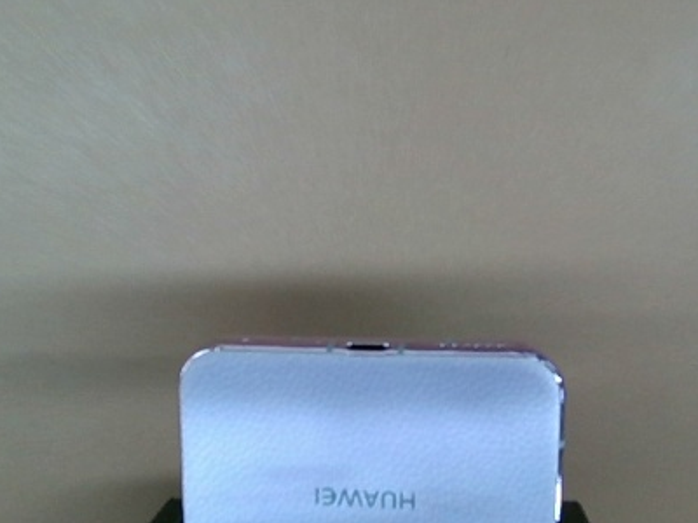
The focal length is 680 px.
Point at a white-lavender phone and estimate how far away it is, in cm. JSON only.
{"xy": [372, 483], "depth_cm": 12.9}
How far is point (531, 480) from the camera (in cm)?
13.0
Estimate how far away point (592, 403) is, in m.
0.236
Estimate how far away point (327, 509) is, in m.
0.129
